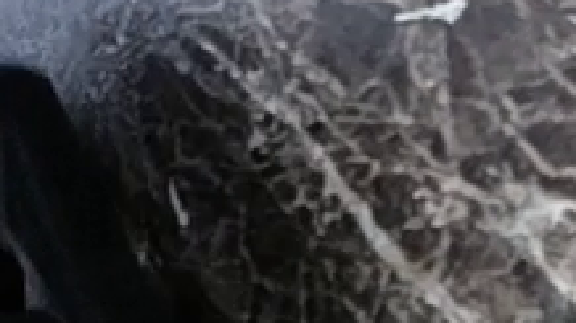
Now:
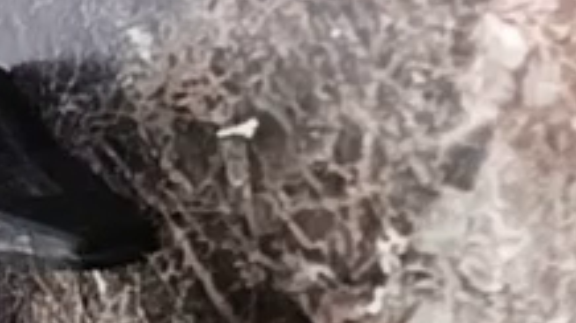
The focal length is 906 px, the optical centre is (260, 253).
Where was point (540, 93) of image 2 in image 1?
out of view
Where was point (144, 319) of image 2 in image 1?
[249, 261]
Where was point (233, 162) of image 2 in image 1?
[421, 56]
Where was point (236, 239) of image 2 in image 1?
[420, 160]
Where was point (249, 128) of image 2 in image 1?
[453, 9]
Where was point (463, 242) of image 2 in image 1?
out of view
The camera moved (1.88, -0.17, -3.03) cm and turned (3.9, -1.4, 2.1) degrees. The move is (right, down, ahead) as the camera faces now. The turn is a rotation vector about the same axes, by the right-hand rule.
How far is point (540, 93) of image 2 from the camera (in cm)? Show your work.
Match in image 1: out of view, so can't triangulate
Depth by eye ≈ 6.9 cm
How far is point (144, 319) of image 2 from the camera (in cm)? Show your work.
Match in image 1: (249, 261)
Lens distortion: small
Corrected for the turn = (249, 261) rotated by (-3.9, 1.4, -2.1) degrees = (273, 323)
Disparity in x = 273 - 144 = 129 px
Pixels from centre = 273 - 260 = 13 px
Depth = (focal length * move right - pixels from centre * move ahead) / disparity = (906 * 1.88 - 13 * (-3.03)) / 129 = (1703.28 - (-39.39)) / 129 = 1742.67 / 129 = 13.5 cm
